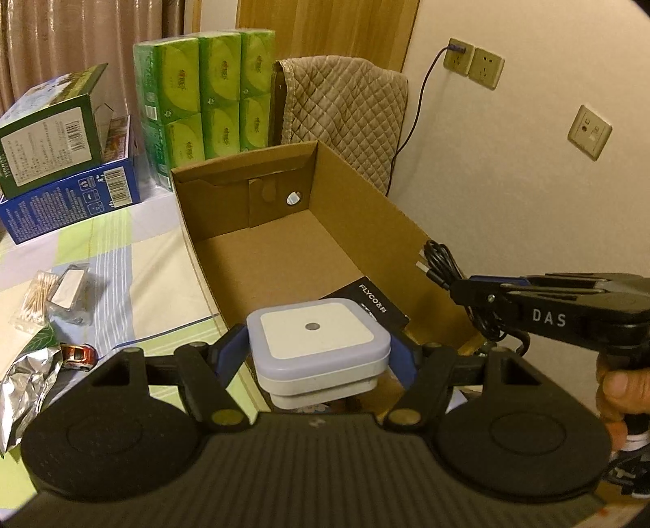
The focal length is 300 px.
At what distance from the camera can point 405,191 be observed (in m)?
0.939

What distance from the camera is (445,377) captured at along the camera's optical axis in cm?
7.6

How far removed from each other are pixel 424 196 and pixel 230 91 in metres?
0.644

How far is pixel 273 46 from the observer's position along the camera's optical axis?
0.472 meters

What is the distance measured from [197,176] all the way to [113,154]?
0.211 metres

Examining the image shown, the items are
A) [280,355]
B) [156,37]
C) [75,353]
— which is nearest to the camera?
[280,355]

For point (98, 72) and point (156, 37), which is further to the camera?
point (156, 37)

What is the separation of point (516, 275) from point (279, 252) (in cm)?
63.1

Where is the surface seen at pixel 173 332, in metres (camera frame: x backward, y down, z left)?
(-0.326, 0.089, 0.171)

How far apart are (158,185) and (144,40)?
989mm

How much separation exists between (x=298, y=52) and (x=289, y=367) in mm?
705

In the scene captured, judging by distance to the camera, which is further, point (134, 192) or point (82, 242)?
point (134, 192)

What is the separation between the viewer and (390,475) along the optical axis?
0.142 ft

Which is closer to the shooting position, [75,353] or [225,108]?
[75,353]

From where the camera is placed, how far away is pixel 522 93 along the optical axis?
498 mm

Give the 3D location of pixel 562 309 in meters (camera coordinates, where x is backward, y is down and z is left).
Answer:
(-0.104, 0.024, -0.113)

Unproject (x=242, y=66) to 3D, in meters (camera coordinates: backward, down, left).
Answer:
(-0.450, -0.340, 0.132)

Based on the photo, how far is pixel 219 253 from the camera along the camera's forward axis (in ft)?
1.358

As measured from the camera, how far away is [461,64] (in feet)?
1.955

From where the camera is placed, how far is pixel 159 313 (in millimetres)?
338

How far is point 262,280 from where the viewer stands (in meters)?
0.396

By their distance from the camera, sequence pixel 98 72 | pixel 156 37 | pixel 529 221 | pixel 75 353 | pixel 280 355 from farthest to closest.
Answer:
pixel 156 37 > pixel 529 221 > pixel 98 72 > pixel 75 353 > pixel 280 355

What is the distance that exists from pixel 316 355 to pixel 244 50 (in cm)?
52.5
